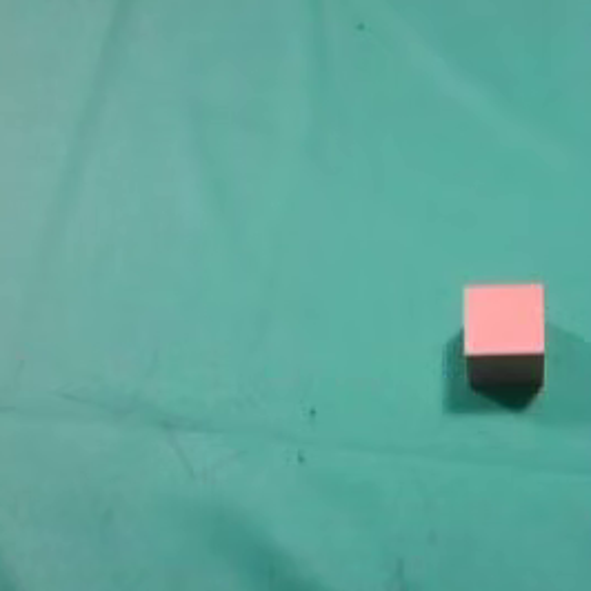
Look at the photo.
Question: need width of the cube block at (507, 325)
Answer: 3.0 centimeters

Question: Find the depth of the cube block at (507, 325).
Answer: 42.3 centimeters

